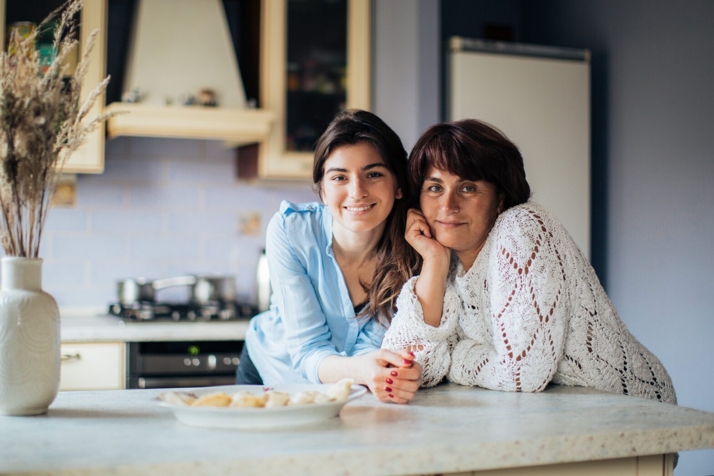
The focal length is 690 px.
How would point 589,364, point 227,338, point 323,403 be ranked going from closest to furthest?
point 323,403 → point 589,364 → point 227,338

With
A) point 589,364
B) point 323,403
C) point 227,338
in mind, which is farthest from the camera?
point 227,338

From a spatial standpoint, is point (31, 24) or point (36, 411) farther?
point (31, 24)

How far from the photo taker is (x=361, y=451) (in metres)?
0.88

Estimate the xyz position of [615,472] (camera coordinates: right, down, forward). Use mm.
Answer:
(391, 354, 1040)

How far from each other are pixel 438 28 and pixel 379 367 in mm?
1989

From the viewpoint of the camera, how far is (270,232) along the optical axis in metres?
1.76

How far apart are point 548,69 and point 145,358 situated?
2093 millimetres

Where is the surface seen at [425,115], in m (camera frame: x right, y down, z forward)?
(0.28, -0.50, 2.82)

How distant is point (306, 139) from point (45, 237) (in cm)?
120

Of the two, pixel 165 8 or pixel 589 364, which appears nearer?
pixel 589 364

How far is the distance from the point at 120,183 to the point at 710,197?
7.95ft

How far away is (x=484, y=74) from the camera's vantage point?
9.70 ft

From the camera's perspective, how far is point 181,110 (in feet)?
9.13

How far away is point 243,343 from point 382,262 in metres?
1.12

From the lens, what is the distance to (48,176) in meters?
1.09

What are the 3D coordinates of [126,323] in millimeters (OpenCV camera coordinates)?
(-876, 323, 2609)

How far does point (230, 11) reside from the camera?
326 cm

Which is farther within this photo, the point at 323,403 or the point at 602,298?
the point at 602,298

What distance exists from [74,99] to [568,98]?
247 centimetres

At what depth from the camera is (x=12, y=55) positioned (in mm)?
1154

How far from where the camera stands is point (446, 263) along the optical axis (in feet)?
4.87

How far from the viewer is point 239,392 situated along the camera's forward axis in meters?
1.08
